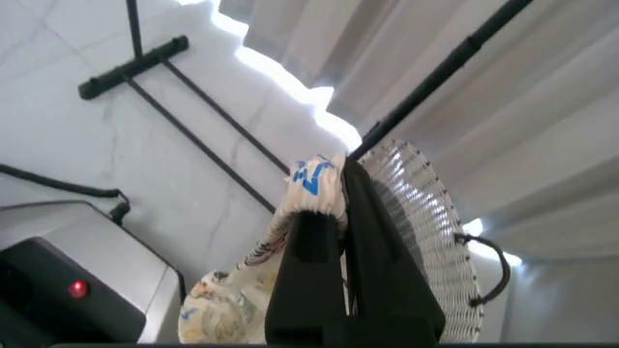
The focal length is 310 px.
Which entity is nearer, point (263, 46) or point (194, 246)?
point (194, 246)

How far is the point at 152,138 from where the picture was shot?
959mm

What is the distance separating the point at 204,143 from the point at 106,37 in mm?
492

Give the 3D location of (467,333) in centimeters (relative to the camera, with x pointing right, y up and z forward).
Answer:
(30.0, -30.1, 58.6)

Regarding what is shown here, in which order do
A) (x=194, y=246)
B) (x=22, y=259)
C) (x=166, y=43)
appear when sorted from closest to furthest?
(x=22, y=259)
(x=194, y=246)
(x=166, y=43)

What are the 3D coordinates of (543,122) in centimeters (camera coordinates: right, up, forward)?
(63.0, 14.2, 83.4)

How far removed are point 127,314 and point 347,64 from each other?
37.12 inches

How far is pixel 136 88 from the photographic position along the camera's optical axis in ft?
3.270

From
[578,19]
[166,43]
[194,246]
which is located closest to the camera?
[578,19]

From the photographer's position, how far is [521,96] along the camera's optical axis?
0.817 m

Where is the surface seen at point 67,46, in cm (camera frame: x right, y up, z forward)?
(-76.3, 40.5, 96.8)

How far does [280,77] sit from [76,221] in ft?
2.832

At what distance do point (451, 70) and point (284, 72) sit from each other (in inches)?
33.80

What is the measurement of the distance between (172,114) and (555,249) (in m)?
1.382

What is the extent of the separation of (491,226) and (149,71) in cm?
133.7

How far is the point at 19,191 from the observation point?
0.745 metres

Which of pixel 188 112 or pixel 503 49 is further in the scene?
pixel 188 112

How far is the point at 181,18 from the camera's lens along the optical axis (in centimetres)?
117.1

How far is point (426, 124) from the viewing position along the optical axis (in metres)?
1.027

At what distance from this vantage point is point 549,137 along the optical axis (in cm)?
85.1

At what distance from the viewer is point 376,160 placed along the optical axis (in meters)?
0.686

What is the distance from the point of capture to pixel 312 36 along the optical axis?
1070mm

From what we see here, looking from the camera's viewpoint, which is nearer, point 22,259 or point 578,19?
point 22,259
